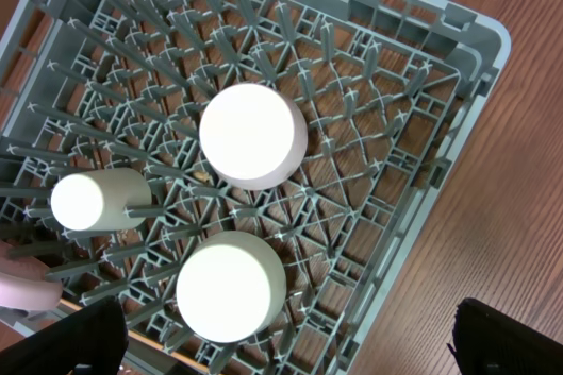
<question>Work out how the tool tip must move in its own frame to touch the wooden stick.</question>
<answer>You'd move 16.8 centimeters left, 27.1 centimeters down and 22.7 centimeters forward.</answer>
<question>Work out how the tool tip must move in its own frame to touch the grey dish rack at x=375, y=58.</question>
<answer>You'd move 8.9 centimeters right, 4.6 centimeters up and 31.7 centimeters forward.</answer>
